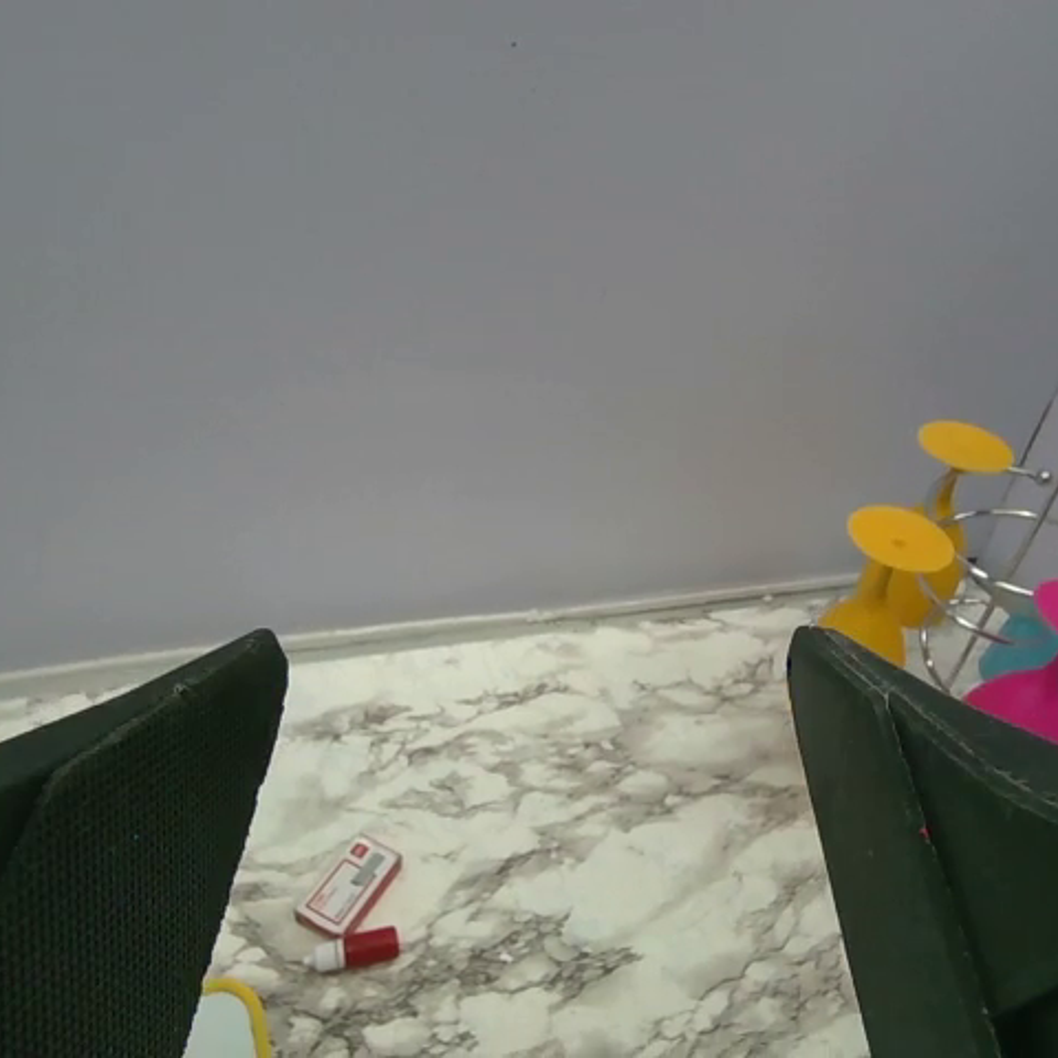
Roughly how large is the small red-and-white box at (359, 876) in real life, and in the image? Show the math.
Physical size: about 7.0 cm
Endpoints: (317, 929), (384, 845)
Size in pixels = sqrt((384 - 317)^2 + (929 - 845)^2) = 107 px
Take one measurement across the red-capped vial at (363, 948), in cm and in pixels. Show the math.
Physical size: about 5.8 cm
Endpoints: (304, 961), (397, 941)
Size in pixels = sqrt((397 - 304)^2 + (961 - 941)^2) = 95 px
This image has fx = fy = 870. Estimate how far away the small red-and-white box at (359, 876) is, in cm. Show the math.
Depth = focal length * physical size / size in pixels = 870 * 7.0 / 107 = 56.9 cm
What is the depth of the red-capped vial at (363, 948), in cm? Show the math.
Depth = focal length * physical size / size in pixels = 870 * 5.8 / 95 = 53.1 cm
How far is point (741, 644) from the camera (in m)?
0.862
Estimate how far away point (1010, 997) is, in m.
0.077
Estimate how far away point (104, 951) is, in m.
0.091
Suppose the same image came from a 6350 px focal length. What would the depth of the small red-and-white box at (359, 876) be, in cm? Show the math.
Depth = focal length * physical size / size in pixels = 6350 * 7.0 / 107 = 415.4 cm
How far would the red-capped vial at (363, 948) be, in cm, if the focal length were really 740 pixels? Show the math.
Depth = focal length * physical size / size in pixels = 740 * 5.8 / 95 = 45.2 cm
